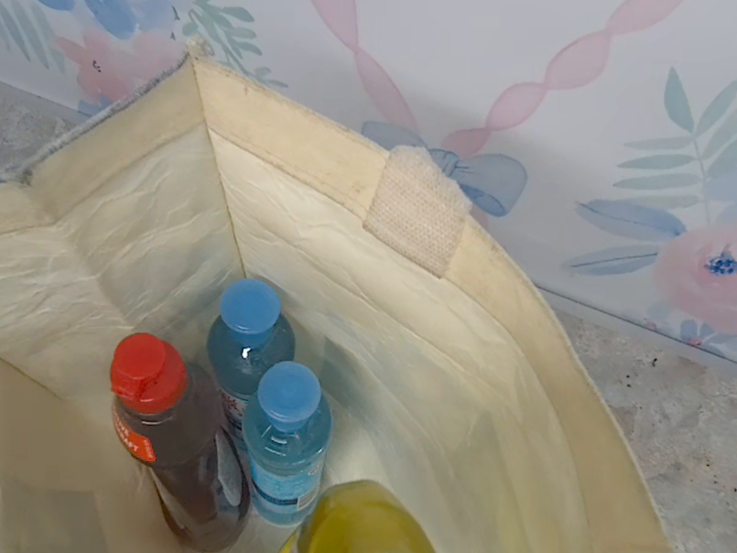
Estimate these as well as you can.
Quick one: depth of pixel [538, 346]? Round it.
Estimated at 23cm.
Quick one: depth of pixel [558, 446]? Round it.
Estimated at 23cm.
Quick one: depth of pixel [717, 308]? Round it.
Estimated at 54cm.
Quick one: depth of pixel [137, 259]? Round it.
Estimated at 29cm.
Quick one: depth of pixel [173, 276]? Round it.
Estimated at 32cm.
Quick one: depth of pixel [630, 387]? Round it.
Estimated at 53cm.
